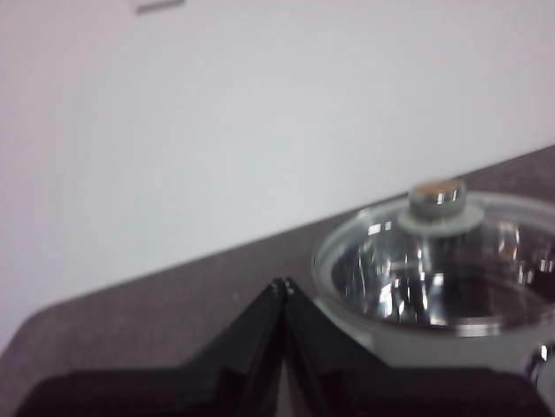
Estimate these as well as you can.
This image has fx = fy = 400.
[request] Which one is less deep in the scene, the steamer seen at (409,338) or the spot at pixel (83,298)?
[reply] the steamer seen at (409,338)
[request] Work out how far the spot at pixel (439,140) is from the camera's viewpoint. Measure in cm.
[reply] 88.6 cm
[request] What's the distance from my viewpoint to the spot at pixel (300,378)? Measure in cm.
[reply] 9.2 cm
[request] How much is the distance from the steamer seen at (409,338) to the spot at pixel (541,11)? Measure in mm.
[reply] 897 mm
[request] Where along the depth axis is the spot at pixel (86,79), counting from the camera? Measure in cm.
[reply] 69.5 cm
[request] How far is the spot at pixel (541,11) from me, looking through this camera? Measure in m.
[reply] 0.846 m
